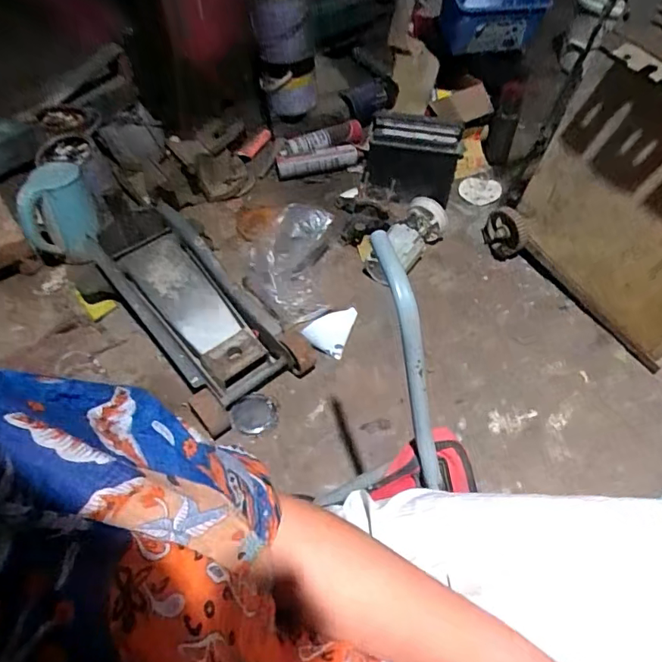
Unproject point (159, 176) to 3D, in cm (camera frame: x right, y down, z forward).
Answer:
(-48.6, -43.9, 141.3)

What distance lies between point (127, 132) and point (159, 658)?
4.999ft

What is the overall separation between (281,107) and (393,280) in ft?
3.874

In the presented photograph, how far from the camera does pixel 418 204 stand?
1.244 meters

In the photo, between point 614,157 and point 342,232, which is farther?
point 342,232

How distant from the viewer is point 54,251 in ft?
4.057

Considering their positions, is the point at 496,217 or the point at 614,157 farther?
the point at 496,217

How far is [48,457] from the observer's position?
0.754 feet

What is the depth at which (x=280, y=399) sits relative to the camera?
1020 mm

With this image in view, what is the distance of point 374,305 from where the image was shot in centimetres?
120.5

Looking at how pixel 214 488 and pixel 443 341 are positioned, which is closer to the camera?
pixel 214 488

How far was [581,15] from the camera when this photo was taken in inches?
65.43

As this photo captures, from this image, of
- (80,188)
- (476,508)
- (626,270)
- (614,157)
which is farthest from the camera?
(80,188)

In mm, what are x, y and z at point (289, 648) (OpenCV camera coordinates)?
(-27, 206, 324)

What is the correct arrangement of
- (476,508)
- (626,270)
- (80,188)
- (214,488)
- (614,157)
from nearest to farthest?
(214,488), (476,508), (614,157), (626,270), (80,188)

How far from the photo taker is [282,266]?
1.131 metres

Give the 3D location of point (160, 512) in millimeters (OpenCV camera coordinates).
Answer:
(-91, 97, 266)

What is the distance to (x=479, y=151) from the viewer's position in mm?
1472

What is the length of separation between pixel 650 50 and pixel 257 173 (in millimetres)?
945

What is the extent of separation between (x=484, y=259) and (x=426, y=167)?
0.344m

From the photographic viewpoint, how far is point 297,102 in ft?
4.743

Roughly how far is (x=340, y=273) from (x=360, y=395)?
368mm

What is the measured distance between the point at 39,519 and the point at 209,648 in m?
0.108
